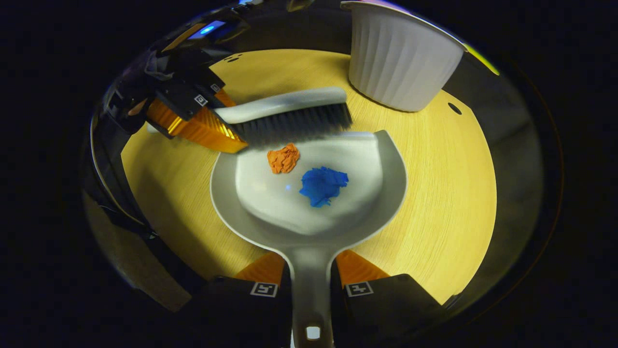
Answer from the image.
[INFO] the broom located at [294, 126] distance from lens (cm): 15.5
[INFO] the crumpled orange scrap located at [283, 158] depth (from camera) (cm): 17.7
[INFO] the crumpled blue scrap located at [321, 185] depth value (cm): 16.5
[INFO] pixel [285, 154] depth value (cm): 17.8
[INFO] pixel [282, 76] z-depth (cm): 29.0
